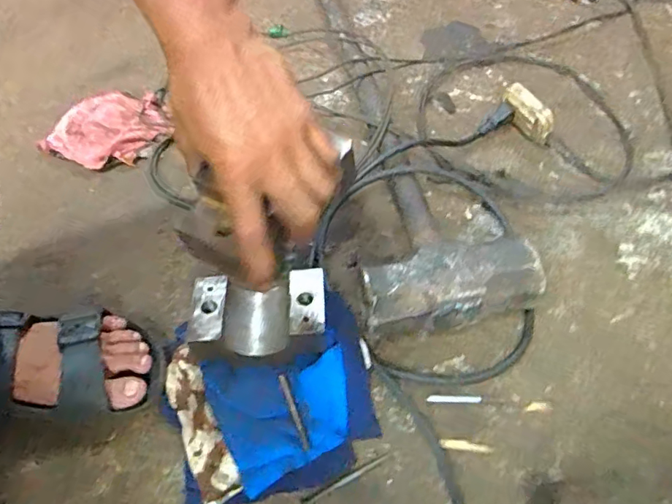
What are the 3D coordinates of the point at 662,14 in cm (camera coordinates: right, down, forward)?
(56.3, -41.0, 84.0)

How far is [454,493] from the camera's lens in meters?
0.415

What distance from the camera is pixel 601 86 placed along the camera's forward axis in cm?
72.5

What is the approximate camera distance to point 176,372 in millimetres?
477

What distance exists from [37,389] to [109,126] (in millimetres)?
403

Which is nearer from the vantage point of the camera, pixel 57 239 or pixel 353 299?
pixel 353 299

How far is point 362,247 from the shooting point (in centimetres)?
57.9

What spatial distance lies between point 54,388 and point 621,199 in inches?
25.46

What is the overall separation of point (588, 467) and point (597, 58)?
2.070ft

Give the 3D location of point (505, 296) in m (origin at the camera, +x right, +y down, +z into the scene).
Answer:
(0.163, 0.042, 0.467)

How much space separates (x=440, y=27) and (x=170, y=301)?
0.638m

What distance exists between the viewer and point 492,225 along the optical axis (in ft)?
1.924

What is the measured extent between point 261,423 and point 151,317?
0.586 feet

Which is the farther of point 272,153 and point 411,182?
point 411,182

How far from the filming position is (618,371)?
0.470 m

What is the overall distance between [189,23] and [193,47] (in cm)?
1.2

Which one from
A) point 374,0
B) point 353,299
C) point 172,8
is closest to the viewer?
point 172,8

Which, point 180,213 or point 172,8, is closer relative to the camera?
point 172,8

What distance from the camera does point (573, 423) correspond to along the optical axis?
444mm

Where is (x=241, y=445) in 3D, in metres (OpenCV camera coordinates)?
(-0.085, 0.174, 0.438)

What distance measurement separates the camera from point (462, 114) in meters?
0.701

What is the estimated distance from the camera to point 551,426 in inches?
17.46

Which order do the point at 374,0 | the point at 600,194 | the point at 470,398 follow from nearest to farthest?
the point at 470,398, the point at 600,194, the point at 374,0
